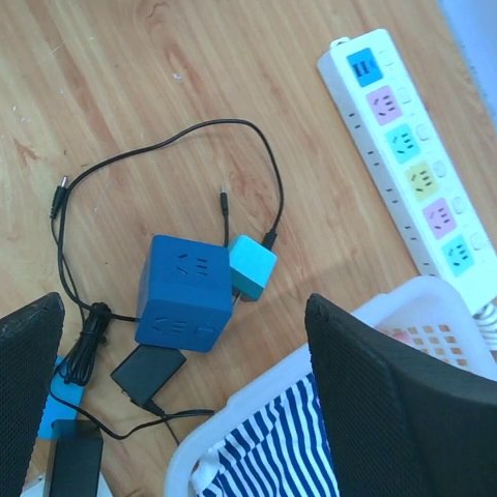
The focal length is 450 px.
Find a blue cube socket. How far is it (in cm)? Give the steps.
Position in the image: (184, 287)
Endpoints: (179, 348), (193, 241)
Size in the image = √((193 - 179)² + (348 - 241)²) = 108 px
Real size ≈ 7.9 cm
Depth = focal length × real size / size in the image = 450 × 7.9 / 108 = 32.9 cm
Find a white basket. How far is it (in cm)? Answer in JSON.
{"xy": [422, 310], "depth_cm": 35.2}
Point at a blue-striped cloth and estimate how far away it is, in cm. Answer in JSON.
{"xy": [270, 461], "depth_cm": 33.6}
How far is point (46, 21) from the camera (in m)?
0.371
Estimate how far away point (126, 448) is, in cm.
34.9
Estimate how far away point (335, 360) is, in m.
0.114
